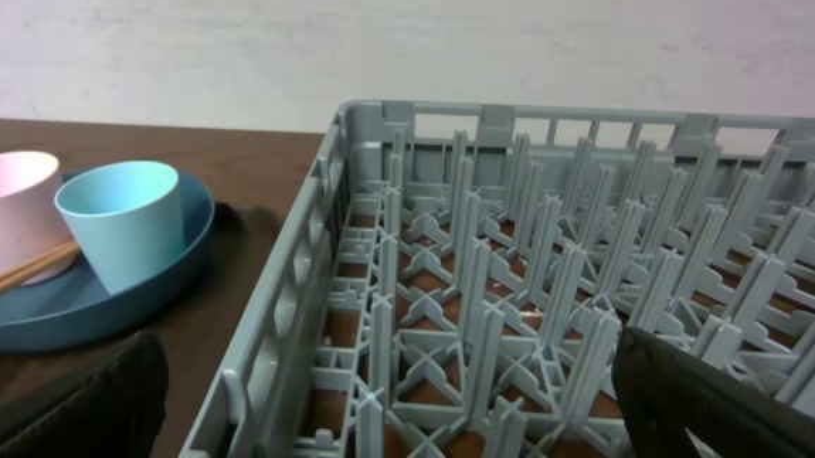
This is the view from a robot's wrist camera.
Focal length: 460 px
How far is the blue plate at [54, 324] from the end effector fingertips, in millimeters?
260 millimeters.

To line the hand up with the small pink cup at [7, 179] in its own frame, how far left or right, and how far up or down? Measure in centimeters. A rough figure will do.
Left 29 centimeters, down 6 centimeters.

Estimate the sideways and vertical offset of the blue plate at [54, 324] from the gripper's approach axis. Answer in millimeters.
Left 192 millimeters, down 106 millimeters.

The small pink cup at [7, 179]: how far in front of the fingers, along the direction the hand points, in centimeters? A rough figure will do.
25 centimeters.

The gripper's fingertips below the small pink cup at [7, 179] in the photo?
Yes.

